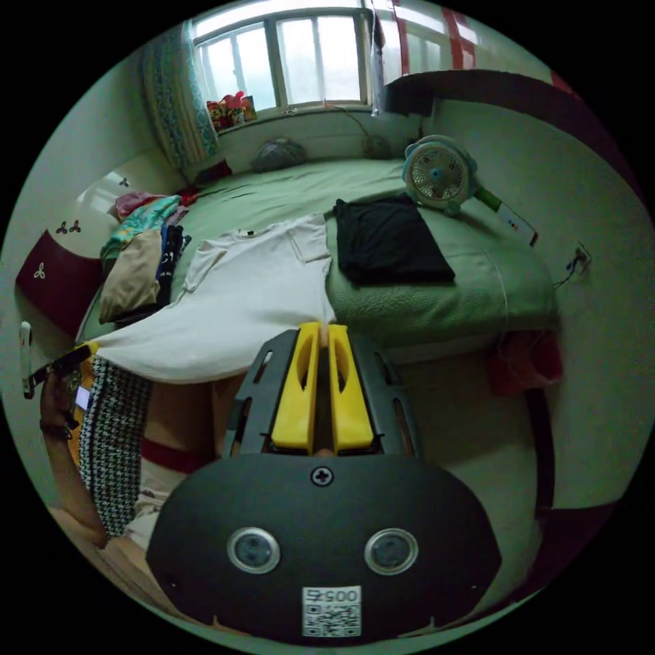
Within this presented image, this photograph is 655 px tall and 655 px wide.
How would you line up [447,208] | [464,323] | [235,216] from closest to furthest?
[464,323], [447,208], [235,216]

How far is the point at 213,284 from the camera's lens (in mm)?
476

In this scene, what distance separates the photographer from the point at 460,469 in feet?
1.84

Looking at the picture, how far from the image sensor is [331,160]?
1096mm

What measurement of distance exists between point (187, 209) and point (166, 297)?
0.91 meters

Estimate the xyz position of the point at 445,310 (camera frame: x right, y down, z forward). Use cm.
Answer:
(27.1, -5.1, 39.9)

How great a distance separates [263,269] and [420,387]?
2.544 ft

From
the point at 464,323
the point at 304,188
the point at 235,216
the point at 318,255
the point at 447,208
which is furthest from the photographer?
the point at 304,188

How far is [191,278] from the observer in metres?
0.51

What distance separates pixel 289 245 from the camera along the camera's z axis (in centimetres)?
52.2

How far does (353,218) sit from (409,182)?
1.131 ft

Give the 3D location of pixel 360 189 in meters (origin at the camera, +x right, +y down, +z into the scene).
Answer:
(0.140, -0.641, 0.717)

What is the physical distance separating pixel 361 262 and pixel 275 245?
0.924ft

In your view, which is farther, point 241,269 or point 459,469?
point 459,469

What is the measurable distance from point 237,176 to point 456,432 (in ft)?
7.26

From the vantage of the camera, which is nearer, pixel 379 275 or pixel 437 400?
pixel 379 275

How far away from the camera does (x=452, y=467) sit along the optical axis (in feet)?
1.90

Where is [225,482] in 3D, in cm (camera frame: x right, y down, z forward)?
(-3.1, 4.4, 4.1)

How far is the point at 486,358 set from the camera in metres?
0.79

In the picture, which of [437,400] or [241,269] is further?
[437,400]

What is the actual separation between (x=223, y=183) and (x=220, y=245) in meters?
1.09

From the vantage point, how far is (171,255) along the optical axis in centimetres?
49.7

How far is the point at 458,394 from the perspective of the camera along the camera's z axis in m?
0.73
